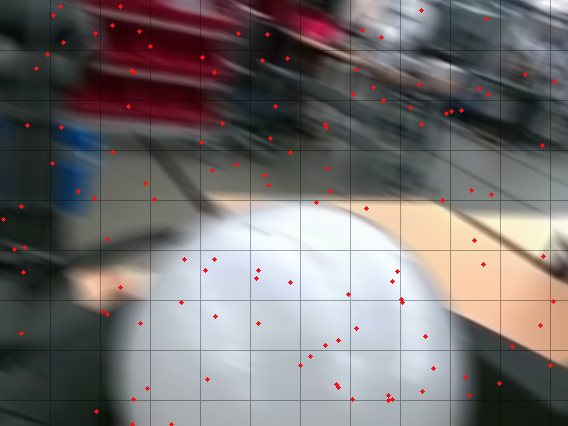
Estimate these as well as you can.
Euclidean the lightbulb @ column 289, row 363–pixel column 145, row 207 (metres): 2.6
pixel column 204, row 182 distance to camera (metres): 2.9
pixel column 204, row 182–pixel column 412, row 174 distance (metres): 1.6
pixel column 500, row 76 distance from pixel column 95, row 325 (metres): 6.2
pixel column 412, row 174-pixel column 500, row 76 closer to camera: pixel column 412, row 174
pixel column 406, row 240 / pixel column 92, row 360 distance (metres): 1.1
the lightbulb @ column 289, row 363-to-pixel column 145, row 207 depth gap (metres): 2.5
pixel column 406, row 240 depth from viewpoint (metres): 1.1
